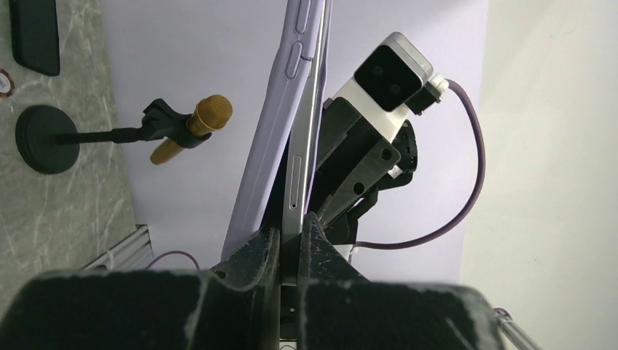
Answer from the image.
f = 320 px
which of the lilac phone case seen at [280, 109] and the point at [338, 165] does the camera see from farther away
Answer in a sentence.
Checking the lilac phone case seen at [280, 109] against the point at [338, 165], the farther from the camera turns out to be the point at [338, 165].
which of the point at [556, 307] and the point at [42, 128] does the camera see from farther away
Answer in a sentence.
Checking the point at [556, 307] against the point at [42, 128], the farther from the camera turns out to be the point at [556, 307].
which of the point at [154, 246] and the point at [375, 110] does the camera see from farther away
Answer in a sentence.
Checking the point at [154, 246] against the point at [375, 110], the farther from the camera turns out to be the point at [154, 246].
